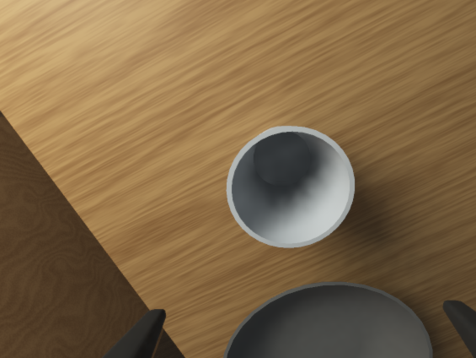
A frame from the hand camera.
### What is the bowl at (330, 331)'s position relative to the fingertips, in the tool frame? I need it in inches.
right by 1.8 inches, down by 6.1 inches, forward by 5.6 inches

### How far past the fingertips, in the pointing direction, is the cup? I need it in inches.
5.6 inches

### If I'm looking through this camera, how far away is pixel (114, 119)? I need it in inches.
9.7 inches

### Left/right offset of pixel (187, 301) with respect to the end effector? I need it in inches.
left by 3.6 inches

